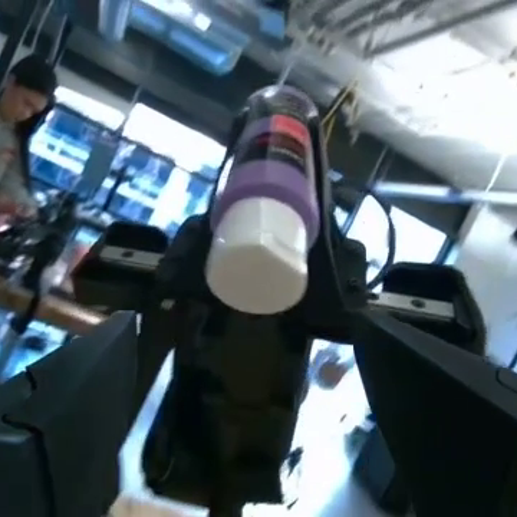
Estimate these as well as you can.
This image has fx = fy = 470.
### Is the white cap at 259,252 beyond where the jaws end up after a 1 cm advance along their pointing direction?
yes

